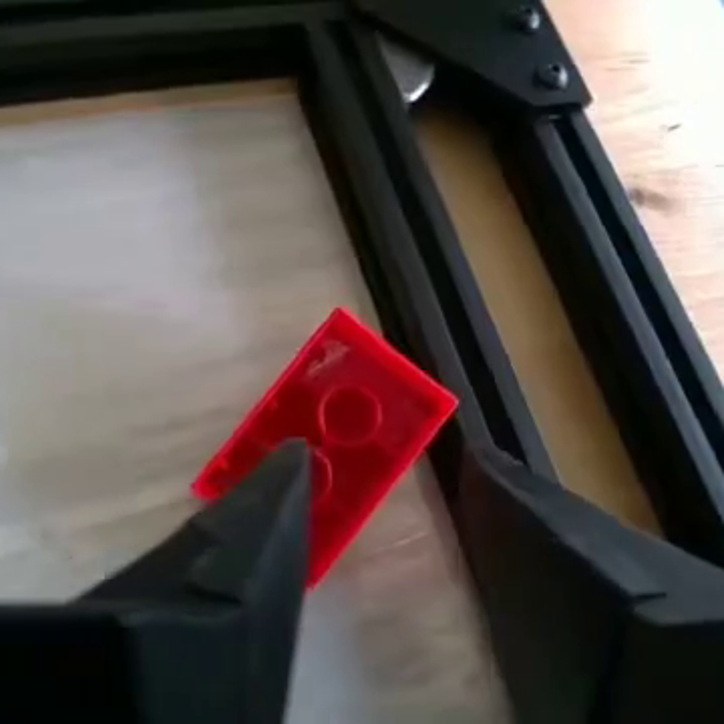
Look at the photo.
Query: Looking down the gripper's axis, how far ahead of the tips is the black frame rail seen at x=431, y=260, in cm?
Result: Roughly 7.6 cm.
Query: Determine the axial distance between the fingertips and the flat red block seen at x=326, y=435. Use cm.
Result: Roughly 2.1 cm.
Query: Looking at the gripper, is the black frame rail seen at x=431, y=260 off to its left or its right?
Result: Right.
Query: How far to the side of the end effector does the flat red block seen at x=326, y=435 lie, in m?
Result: Left: 0.010 m.
